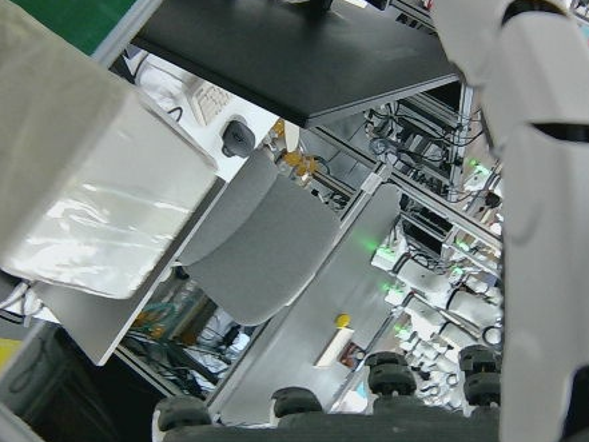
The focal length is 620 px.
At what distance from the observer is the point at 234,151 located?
1.229m

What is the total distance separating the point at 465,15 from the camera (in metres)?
0.140

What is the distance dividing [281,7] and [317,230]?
3.639 feet

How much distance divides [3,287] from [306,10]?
1.787 ft

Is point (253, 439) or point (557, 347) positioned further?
point (253, 439)

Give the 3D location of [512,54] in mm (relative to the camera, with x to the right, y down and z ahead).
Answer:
(43, -33, 122)

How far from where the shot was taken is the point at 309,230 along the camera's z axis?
5.824 feet

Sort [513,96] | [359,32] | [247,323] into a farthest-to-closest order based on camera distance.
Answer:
[247,323]
[359,32]
[513,96]

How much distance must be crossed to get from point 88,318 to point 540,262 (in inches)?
34.64

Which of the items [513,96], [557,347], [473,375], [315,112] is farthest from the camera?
[315,112]

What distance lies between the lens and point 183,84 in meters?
1.011

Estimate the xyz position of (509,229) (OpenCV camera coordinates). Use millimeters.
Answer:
(41, 1, 115)

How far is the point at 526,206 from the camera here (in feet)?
0.361

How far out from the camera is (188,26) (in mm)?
564

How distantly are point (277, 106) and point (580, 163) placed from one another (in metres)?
0.381

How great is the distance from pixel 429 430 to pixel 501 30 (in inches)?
3.32

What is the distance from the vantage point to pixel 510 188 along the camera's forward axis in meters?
0.116

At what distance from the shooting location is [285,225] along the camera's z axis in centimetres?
177.7

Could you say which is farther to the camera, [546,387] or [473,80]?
[473,80]

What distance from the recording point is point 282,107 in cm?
46.9

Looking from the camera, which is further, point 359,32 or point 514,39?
point 359,32

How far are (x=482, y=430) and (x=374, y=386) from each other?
4.65 inches

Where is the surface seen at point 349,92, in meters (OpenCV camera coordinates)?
(0.047, -0.110, 0.536)
